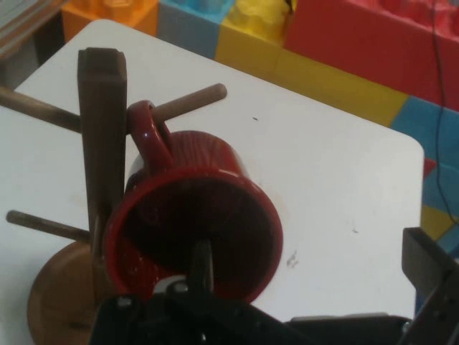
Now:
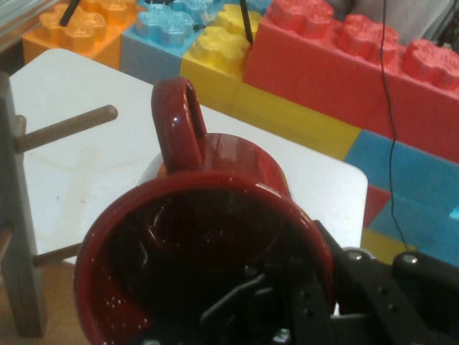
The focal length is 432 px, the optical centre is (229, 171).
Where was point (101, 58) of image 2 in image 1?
[140, 26]
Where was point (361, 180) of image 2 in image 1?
[415, 149]
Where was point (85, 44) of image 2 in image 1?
[125, 14]
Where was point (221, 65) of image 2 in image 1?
[260, 31]
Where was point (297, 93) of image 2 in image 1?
[341, 59]
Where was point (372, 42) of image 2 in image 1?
[422, 2]
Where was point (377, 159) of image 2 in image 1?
[423, 127]
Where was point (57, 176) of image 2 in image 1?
hidden
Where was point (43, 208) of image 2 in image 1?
hidden
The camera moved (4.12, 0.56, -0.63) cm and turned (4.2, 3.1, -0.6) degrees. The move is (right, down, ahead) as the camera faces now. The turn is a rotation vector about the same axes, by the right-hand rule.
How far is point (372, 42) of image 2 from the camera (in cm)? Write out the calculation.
In image 1: (422, 2)
Lens distortion: small
Corrected for the turn = (422, 2) rotated by (-4.2, -3.1, 0.6) degrees = (392, 43)
Disparity in x = 392 − 372 = 20 px
Pixels from centre = 392 − 229 = 163 px
Depth = (focal length × move right − pixels from centre × move ahead) / disparity = (432 × 4.12 − 163 × (-0.63)) / 20 = (1779.84 − (-102.69)) / 20 = 1882.53 / 20 = 94.1 cm
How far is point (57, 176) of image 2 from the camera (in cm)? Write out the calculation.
In image 1: hidden, so can't triangulate
Depth ≈ 58.5 cm
